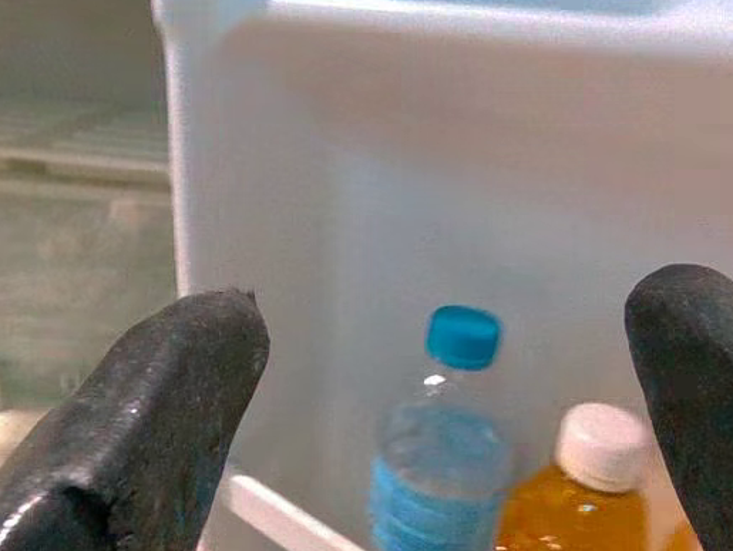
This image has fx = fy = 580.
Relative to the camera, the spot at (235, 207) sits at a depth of 22.6 cm.
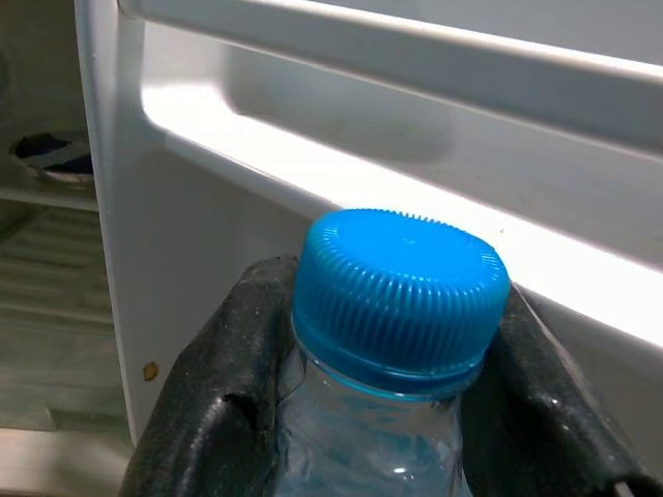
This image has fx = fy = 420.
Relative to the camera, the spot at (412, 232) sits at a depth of 7.1 cm.
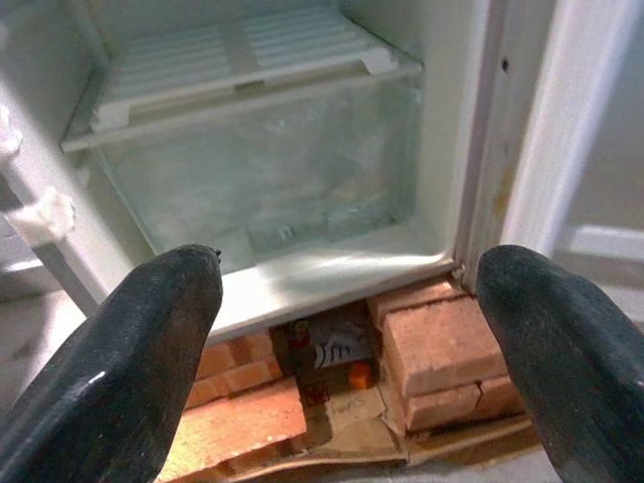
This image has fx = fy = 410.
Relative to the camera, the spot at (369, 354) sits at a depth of 70.7 cm.
